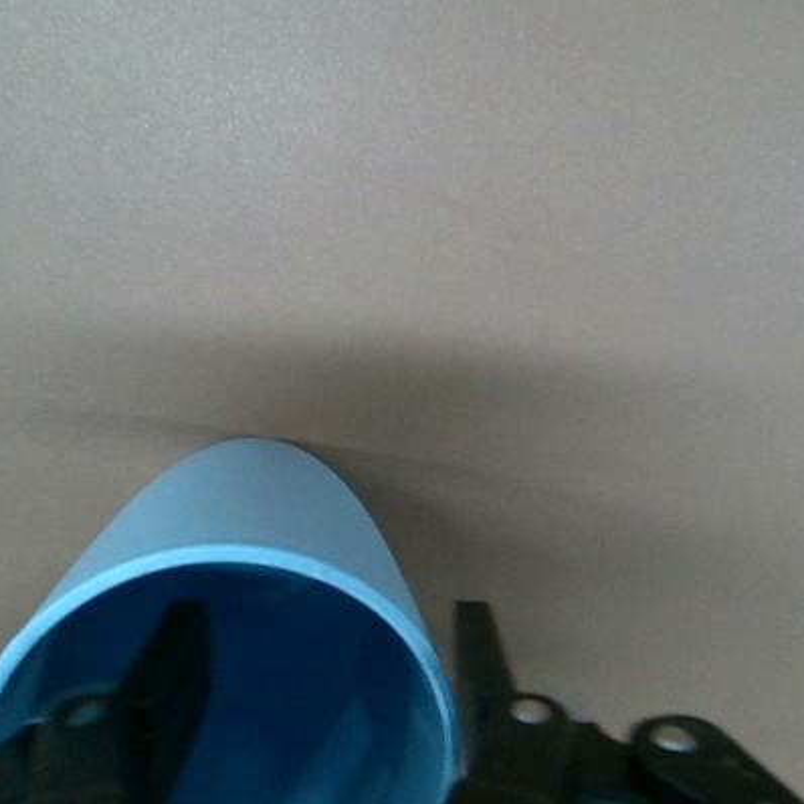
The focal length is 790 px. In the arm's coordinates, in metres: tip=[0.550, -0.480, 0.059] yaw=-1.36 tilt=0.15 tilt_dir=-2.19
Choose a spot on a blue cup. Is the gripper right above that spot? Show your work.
Blue cup: at (328, 726)
Spot straight below the gripper: (319, 517)
Offset right in the picture ≈ -0.001 m
Offset up in the picture ≈ -0.025 m
Picture right, in the arm's axes = (cos(yaw), sin(yaw)) = (cos(-1.36), sin(-1.36)) = (0.209, -0.978)
Picture up, in the arm's axes = (-sin(yaw), cos(yaw)) = (0.978, 0.209)
Move = offset right × picture right + offset up × picture up = -0.001 × (0.209, -0.978) + (-0.025) × (0.978, 0.209) = (-0.025, -0.004) m
Goal = tip + move = (0.550, -0.480) + (-0.025, -0.004) = (0.525, -0.484) m
Distance to move = √((-0.025)² + (-0.004)²) = 0.025 m
Lined up (within 0.02 m)? 0.025 ≥ 0.02, so no
